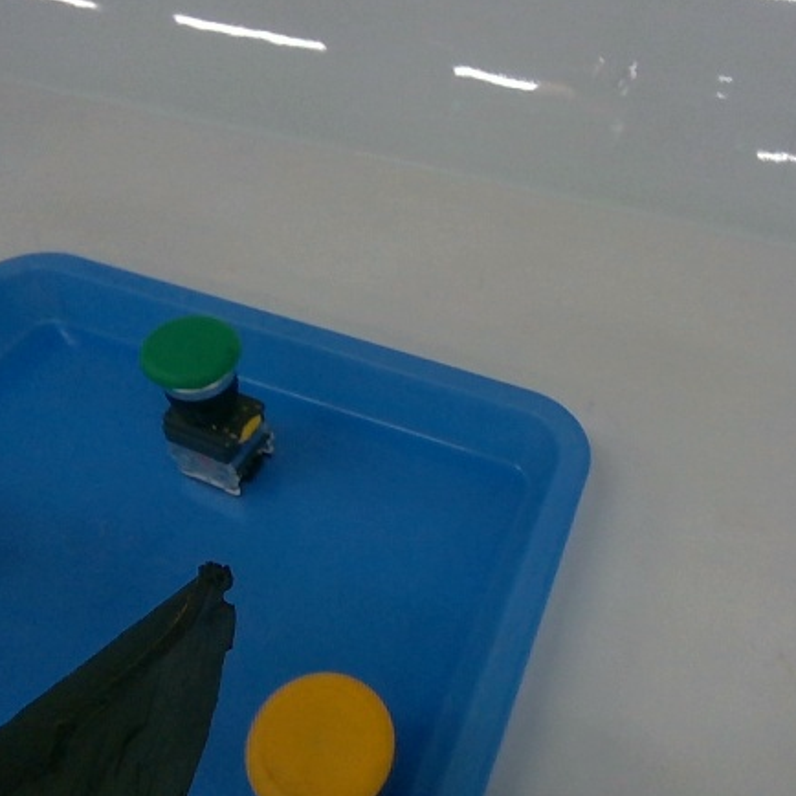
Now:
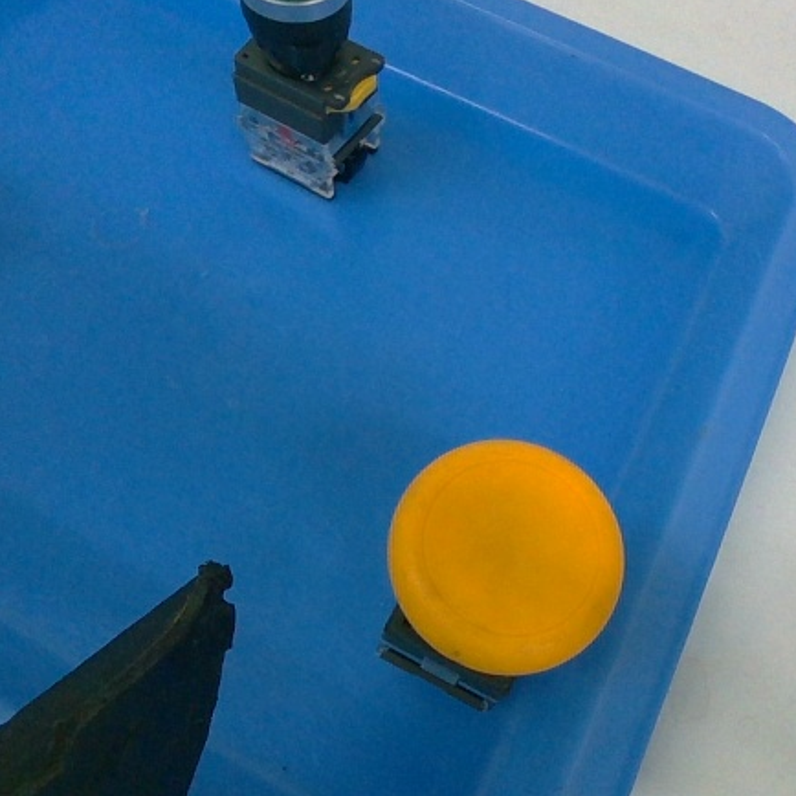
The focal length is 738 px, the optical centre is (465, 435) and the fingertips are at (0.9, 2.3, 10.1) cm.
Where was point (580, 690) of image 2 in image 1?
out of view
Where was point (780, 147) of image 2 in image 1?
[546, 420]
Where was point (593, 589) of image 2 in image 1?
[370, 761]
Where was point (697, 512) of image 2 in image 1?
[491, 698]
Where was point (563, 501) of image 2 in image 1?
[351, 707]
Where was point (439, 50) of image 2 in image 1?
[313, 378]
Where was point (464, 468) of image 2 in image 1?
[291, 695]
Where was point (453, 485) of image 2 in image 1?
[284, 706]
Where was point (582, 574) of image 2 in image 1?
[363, 753]
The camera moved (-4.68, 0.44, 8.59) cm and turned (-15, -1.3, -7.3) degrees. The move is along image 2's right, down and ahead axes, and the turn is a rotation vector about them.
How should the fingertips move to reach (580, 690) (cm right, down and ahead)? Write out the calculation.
Same point in image 1: out of view, so can't triangulate
Depth by eye ≈ 15.7 cm
Right of the camera = (x - centre x) · depth / focal length = (580 - 465) · 15.7 / 738 = 2.4 cm
Down from the camera = (y - centre y) · depth / focal length = (690 - 435) · 15.7 / 738 = 5.4 cm
From the fingertips = (right, down, depth) - fingertips = (2.4, 5.4, 15.7) - (0.9, 2.3, 10.1) = (1.5, 3.1, 5.6) cm
Is that point where the fingertips would close? no
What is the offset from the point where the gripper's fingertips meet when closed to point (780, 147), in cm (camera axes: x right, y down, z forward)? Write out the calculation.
Same point in image 1: (546, 420)
Lens distortion: small
Without the rotation = (546, 420) rotated by (15, 1.3, 7.3) degrees = (581, 234)
Shift in x = 581 - 780 = -199 px
Pixels from centre = 581 - 465 = 116 px
Depth = (focal length · move right - pixels from centre · move ahead) / shift = (738 · (-4.68) - 116 · 8.59) / (-199) = (-3453.84 - 996.44) / (-199) = -4450.28 / (-199) = 22.4 cm
Right of the camera = (x - centre x) · depth / focal length = (780 - 465) · 22.4 / 738 = 9.6 cm
Down from the camera = (y - centre y) · depth / focal length = (147 - 435) · 22.4 / 738 = -8.7 cm
From the fingertips = (right, down, depth) - fingertips = (9.6, -8.7, 22.4) - (0.9, 2.3, 10.1) = (8.7, -11.0, 12.3) cm
Is that point where the fingertips would close? no
